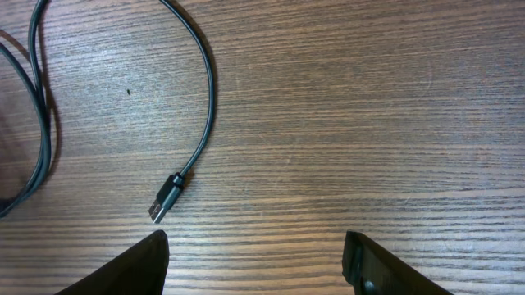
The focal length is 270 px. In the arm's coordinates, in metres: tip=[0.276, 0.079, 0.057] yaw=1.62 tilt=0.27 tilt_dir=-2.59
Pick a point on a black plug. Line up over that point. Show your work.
Black plug: pixel (172, 188)
Spot straight below the gripper: (275, 182)
Error right in the image ≈ -0.064 m
Error up in the image ≈ -0.006 m
Image right, in the arm's axes = (cos(yaw), sin(yaw)) = (cos(1.62), sin(1.62)) = (-0.049, 0.999)
Image up, in the arm's axes = (-sin(yaw), cos(yaw)) = (-0.999, -0.049)
Move = error right * image right + error up * image up = -0.064 * (-0.049, 0.999) + (-0.006) * (-0.999, -0.049) = (0.009, -0.064) m
Target = tip + move = (0.276, 0.079) + (0.009, -0.064) = (0.285, 0.015) m
Length of the move = sqrt(0.009^2 + (-0.064)^2) = 0.065 m
Lined up already (within 0.02 m)? 0.065 >= 0.02, so no
